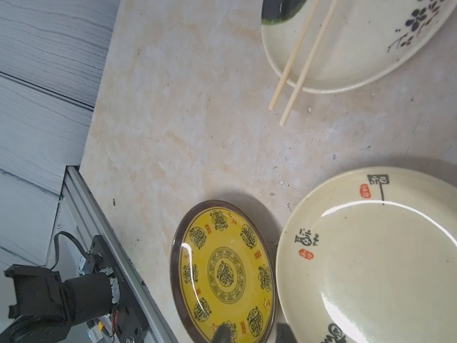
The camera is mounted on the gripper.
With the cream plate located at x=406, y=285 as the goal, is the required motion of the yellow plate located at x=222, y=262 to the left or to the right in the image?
right
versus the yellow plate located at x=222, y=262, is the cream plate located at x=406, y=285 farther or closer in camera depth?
closer
